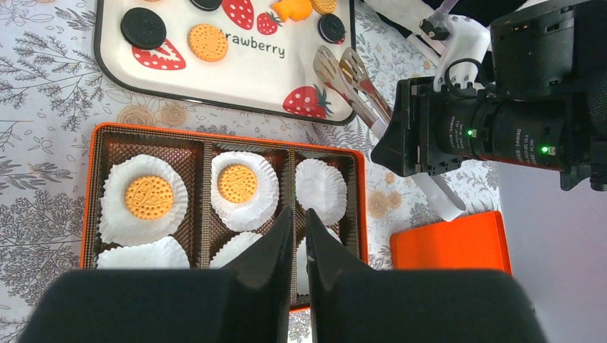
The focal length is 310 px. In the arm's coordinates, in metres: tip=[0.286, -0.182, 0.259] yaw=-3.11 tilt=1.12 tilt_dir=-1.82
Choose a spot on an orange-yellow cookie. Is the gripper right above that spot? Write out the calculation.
Orange-yellow cookie: pixel (148, 196)
Where the gripper would land: (207, 220)
Gap right in the picture ≈ -0.056 m
Gap up in the picture ≈ 0.026 m
Picture right, in the arm's axes = (cos(yaw), sin(yaw)) = (cos(-3.11), sin(-3.11)) = (-1.000, -0.032)
Picture up, in the arm's axes = (-sin(yaw), cos(yaw)) = (0.032, -1.000)
Move = gap right · picture right + gap up · picture up = -0.056 · (-1.000, -0.032) + 0.026 · (0.032, -1.000) = (0.057, -0.024) m
New position = tip + move = (0.286, -0.182) + (0.057, -0.024) = (0.343, -0.206) m
Length of the move = √(0.057² + (-0.024)²) = 0.062 m
Lined up (within 0.02 m)? 0.062 ≥ 0.02, so no
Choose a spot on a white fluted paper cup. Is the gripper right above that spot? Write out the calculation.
White fluted paper cup: pixel (125, 230)
Where the gripper would land: (207, 220)
Gap right in the picture ≈ -0.075 m
Gap up in the picture ≈ -0.011 m
Picture right, in the arm's axes = (cos(yaw), sin(yaw)) = (cos(-3.11), sin(-3.11)) = (-1.000, -0.032)
Picture up, in the arm's axes = (-sin(yaw), cos(yaw)) = (0.032, -1.000)
Move = gap right · picture right + gap up · picture up = -0.075 · (-1.000, -0.032) + (-0.011) · (0.032, -1.000) = (0.075, 0.013) m
New position = tip + move = (0.286, -0.182) + (0.075, 0.013) = (0.361, -0.169) m
Length of the move = √(0.075² + 0.013²) = 0.076 m
Lined up (within 0.02 m)? 0.076 ≥ 0.02, so no
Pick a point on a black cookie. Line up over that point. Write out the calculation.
Black cookie: pixel (142, 24)
Where the gripper would land: (207, 220)
Gap right in the picture ≈ -0.080 m
Gap up in the picture ≈ 0.223 m
Picture right, in the arm's axes = (cos(yaw), sin(yaw)) = (cos(-3.11), sin(-3.11)) = (-1.000, -0.032)
Picture up, in the arm's axes = (-sin(yaw), cos(yaw)) = (0.032, -1.000)
Move = gap right · picture right + gap up · picture up = -0.080 · (-1.000, -0.032) + 0.223 · (0.032, -1.000) = (0.087, -0.220) m
New position = tip + move = (0.286, -0.182) + (0.087, -0.220) = (0.373, -0.402) m
Length of the move = √(0.087² + (-0.220)²) = 0.237 m
Lined up before the move (within 0.02 m)? 0.237 ≥ 0.02, so no
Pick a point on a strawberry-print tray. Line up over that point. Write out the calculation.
Strawberry-print tray: pixel (262, 81)
Where the gripper would land: (207, 220)
Gap right in the picture ≈ 0.073 m
Gap up in the picture ≈ 0.194 m
Picture right, in the arm's axes = (cos(yaw), sin(yaw)) = (cos(-3.11), sin(-3.11)) = (-1.000, -0.032)
Picture up, in the arm's axes = (-sin(yaw), cos(yaw)) = (0.032, -1.000)
Move = gap right · picture right + gap up · picture up = 0.073 · (-1.000, -0.032) + 0.194 · (0.032, -1.000) = (-0.067, -0.196) m
New position = tip + move = (0.286, -0.182) + (-0.067, -0.196) = (0.219, -0.378) m
Length of the move = √((-0.067)² + (-0.196)²) = 0.207 m
Lined up before the move (within 0.02 m)? 0.207 ≥ 0.02, so no
